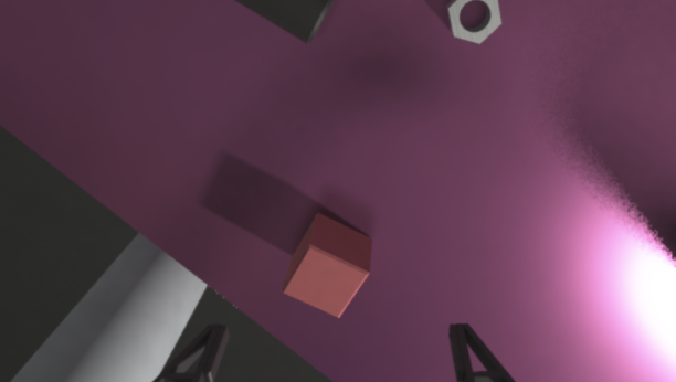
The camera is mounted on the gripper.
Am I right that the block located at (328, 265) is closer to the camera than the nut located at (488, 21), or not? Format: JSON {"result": false}
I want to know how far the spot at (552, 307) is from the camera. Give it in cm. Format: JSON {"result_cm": 26.9}
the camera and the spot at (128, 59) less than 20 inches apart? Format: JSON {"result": true}
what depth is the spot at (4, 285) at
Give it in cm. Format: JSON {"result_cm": 142.5}
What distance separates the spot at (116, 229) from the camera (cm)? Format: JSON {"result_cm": 130.5}
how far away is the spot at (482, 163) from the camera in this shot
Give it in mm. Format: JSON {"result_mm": 236}
